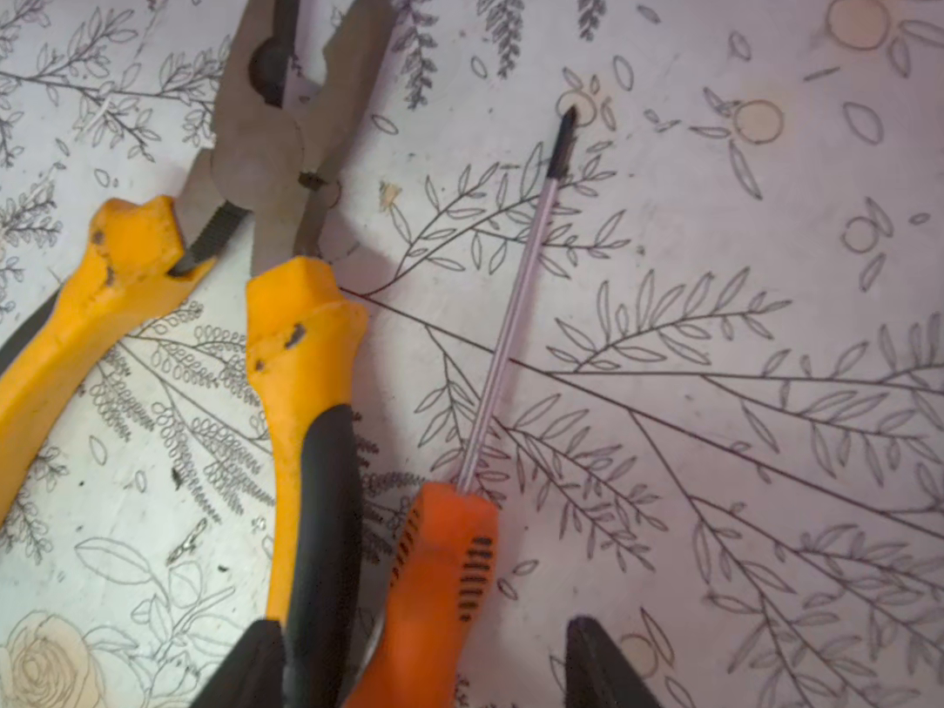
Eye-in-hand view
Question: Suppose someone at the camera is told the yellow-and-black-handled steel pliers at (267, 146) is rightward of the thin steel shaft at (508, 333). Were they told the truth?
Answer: no

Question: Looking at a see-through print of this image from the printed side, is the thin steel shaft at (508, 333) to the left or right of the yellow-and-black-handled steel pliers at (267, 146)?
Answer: right

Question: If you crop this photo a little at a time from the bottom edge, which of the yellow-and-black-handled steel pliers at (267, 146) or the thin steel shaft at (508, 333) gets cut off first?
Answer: the thin steel shaft

